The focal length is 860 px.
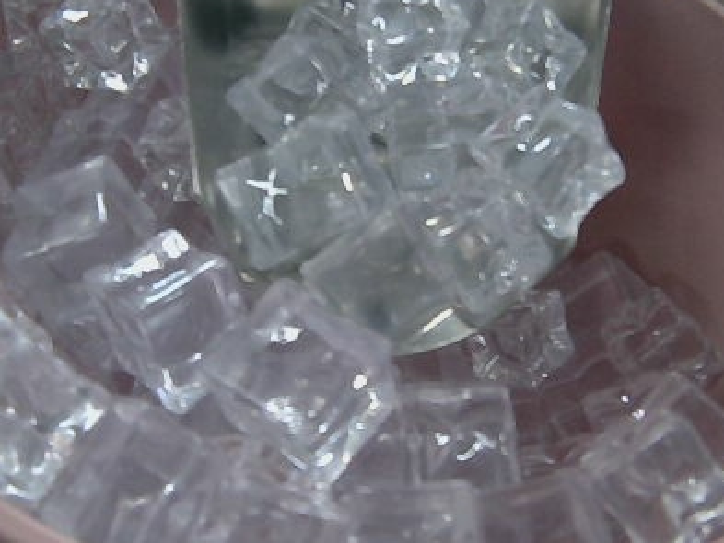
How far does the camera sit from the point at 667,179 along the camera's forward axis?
0.726 ft

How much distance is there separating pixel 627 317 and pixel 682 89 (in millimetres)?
62

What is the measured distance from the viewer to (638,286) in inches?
8.25

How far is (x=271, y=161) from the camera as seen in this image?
6.24 inches

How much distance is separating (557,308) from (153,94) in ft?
0.350

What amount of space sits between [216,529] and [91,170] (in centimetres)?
8.1

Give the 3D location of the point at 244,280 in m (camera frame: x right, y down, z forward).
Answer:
(-0.022, 0.002, 0.158)

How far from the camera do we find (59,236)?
0.174 metres

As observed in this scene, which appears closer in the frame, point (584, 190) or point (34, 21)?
point (584, 190)

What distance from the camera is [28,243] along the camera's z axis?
0.173 metres

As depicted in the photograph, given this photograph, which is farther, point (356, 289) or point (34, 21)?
point (34, 21)

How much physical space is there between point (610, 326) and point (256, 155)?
9.8 centimetres

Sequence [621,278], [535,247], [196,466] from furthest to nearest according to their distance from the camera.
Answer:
[621,278] > [535,247] > [196,466]

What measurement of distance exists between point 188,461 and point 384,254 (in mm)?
48

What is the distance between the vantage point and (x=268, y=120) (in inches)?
6.59

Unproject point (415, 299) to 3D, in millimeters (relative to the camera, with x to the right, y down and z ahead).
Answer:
(10, 5, 156)

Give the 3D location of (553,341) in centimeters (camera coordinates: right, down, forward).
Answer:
(4.3, 1.6, 19.3)

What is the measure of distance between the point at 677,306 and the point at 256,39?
4.71 inches

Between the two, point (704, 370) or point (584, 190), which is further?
point (704, 370)

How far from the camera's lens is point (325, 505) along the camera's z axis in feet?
0.440

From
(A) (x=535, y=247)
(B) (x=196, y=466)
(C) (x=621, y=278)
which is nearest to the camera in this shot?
(B) (x=196, y=466)

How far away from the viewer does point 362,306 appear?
6.12 inches

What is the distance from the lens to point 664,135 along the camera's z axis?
221 mm
